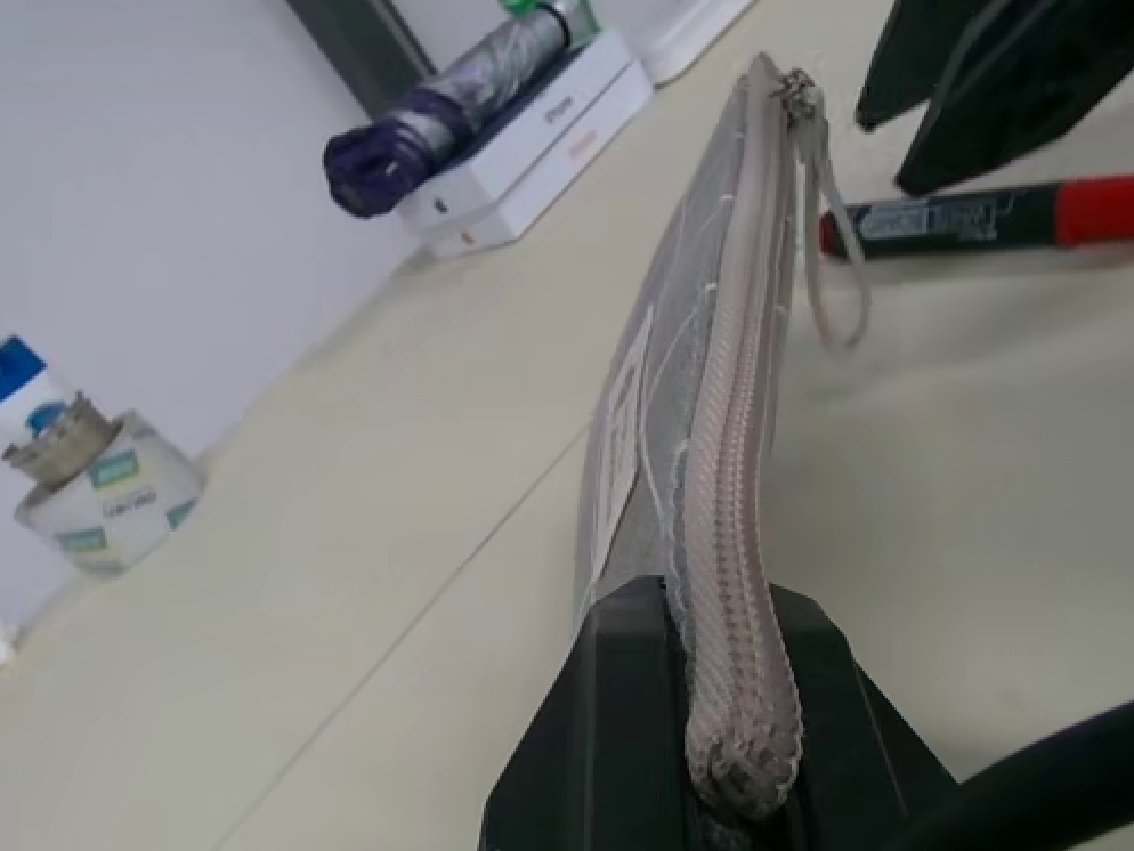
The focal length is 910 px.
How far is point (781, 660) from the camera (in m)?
0.07
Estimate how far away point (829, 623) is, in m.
0.08
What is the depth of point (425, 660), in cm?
28.8
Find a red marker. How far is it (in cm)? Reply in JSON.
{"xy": [1007, 215], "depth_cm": 26.4}
